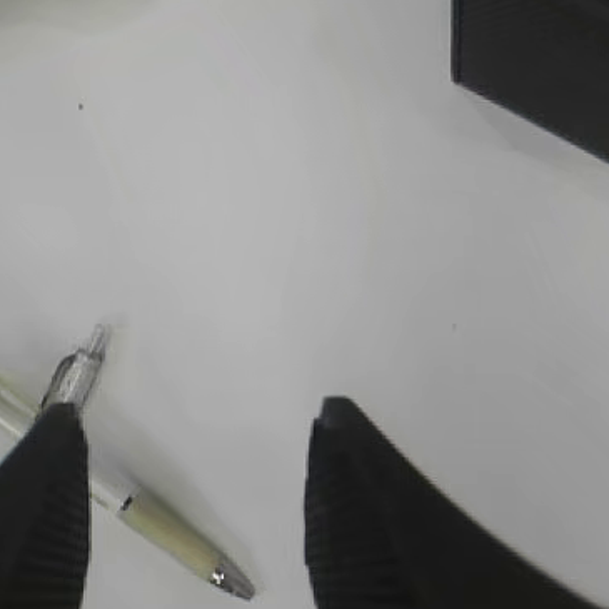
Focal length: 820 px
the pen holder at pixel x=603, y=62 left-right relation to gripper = right
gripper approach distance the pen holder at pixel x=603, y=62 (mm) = 115
